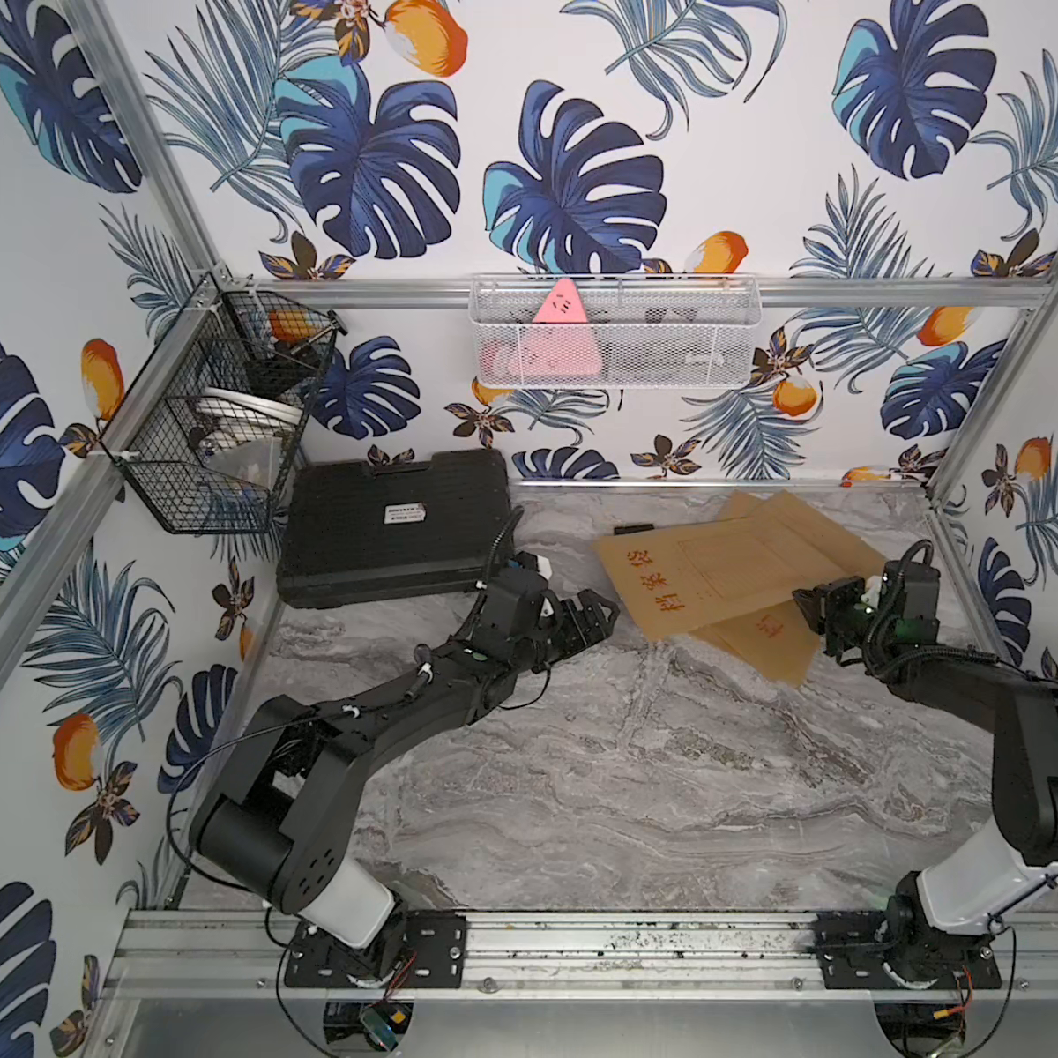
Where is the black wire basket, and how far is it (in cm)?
(196, 438), 85.8 cm
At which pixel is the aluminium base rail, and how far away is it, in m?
(515, 957), 0.770 m
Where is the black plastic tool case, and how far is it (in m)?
(348, 525), 1.145 m
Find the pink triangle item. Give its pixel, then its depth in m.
(561, 342), 0.907 m
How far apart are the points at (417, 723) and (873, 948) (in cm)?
59.5
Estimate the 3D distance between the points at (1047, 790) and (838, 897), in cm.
41.1
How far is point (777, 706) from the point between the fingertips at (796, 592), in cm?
17.0
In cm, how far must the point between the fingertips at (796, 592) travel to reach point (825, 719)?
18.8
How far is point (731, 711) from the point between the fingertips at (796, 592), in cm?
19.9
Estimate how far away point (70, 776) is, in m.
0.69
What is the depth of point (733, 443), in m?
1.22
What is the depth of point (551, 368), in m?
0.92
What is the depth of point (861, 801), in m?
0.87
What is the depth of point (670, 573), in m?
1.02
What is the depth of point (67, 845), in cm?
69.0
